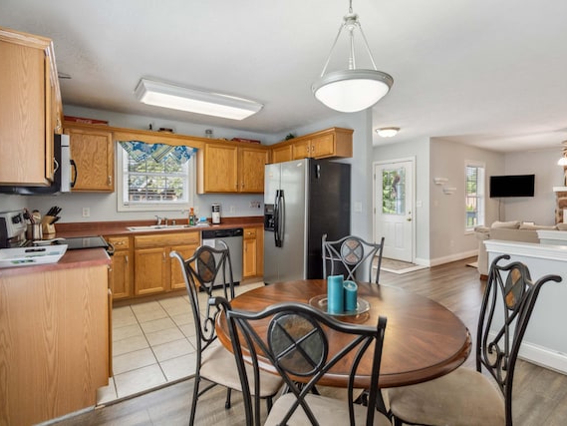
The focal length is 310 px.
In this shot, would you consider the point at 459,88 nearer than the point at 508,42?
No

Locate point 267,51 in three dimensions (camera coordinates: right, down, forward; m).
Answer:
(-0.12, -1.28, 2.43)

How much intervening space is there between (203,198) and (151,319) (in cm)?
203

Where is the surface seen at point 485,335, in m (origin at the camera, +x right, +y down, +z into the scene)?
(1.02, 0.62, 1.52)

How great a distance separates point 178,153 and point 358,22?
126 inches

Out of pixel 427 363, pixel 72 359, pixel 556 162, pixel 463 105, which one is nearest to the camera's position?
pixel 427 363

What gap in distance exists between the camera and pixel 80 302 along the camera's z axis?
186 cm

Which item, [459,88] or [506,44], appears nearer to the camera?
[506,44]

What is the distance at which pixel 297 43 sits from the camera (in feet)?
7.53

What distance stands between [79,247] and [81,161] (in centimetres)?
178

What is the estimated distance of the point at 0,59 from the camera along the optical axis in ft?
5.28

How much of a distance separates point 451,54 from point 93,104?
3.93m

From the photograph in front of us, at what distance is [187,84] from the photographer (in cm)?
311

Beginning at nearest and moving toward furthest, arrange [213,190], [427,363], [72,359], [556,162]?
[427,363]
[72,359]
[213,190]
[556,162]

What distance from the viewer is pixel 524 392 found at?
2.04m

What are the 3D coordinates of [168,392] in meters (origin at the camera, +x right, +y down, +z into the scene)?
(-0.77, 1.21, 2.07)

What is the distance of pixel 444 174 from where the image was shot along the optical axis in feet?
19.7

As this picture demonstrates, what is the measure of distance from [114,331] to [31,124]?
6.97ft

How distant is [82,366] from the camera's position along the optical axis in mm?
1872

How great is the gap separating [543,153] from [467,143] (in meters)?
2.57

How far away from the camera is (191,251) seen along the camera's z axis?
4082 mm

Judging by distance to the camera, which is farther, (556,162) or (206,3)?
(556,162)

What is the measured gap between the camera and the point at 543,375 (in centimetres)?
225
